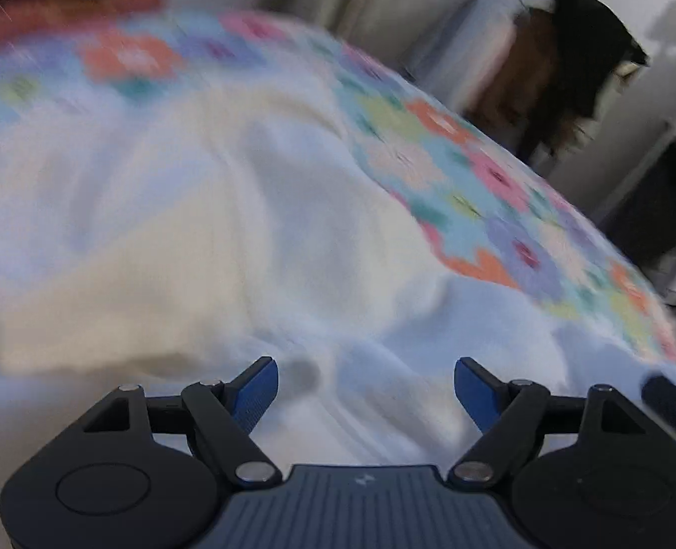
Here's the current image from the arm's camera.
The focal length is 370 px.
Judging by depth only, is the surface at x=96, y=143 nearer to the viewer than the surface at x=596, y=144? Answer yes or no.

yes

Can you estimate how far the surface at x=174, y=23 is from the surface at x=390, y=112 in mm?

I'd say 451 mm.

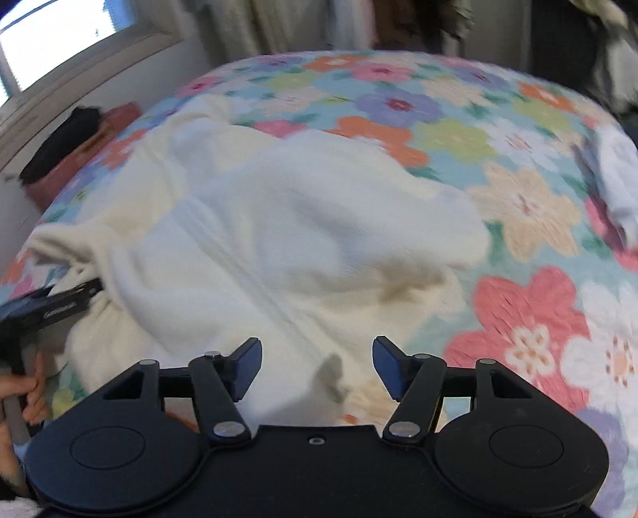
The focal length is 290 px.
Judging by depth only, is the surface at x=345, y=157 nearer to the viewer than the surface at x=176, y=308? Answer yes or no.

no

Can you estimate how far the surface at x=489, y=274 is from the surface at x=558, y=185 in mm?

I'd say 218 mm.

